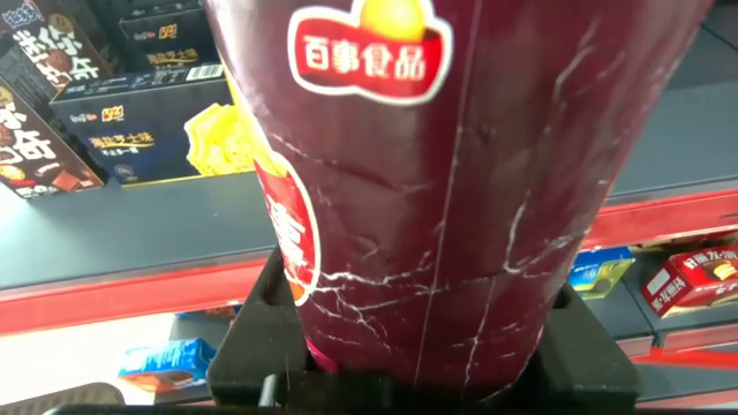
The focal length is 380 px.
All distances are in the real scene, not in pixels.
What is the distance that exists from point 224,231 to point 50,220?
189 mm

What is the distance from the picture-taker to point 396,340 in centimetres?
6.2

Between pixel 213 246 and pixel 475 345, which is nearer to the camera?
pixel 475 345

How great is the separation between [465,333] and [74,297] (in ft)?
1.24

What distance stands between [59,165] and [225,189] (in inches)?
6.42

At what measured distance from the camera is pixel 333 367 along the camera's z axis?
71 mm

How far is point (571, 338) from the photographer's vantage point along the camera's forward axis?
0.250 feet

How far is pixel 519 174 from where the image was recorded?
1.67 inches

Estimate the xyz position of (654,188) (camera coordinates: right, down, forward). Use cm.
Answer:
(24.2, -2.1, 31.8)

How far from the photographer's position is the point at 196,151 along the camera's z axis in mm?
349

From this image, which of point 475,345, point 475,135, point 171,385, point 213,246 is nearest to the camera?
point 475,135

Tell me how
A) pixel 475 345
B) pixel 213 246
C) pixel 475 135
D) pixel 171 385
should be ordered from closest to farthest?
pixel 475 135 < pixel 475 345 < pixel 213 246 < pixel 171 385

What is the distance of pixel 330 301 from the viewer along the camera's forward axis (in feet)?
0.20

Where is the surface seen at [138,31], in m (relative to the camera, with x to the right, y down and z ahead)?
(-0.249, -0.196, 0.405)

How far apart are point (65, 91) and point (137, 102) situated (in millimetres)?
67

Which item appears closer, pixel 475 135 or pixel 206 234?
pixel 475 135

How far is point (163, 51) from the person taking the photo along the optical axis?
421 millimetres

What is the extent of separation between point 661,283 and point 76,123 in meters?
0.82

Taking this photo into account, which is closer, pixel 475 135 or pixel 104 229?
pixel 475 135

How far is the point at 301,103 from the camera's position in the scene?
0.04 metres

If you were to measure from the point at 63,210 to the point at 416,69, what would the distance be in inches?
18.13

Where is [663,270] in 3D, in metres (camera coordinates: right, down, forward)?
(0.482, 0.094, 0.615)

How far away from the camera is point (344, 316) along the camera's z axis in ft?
0.20
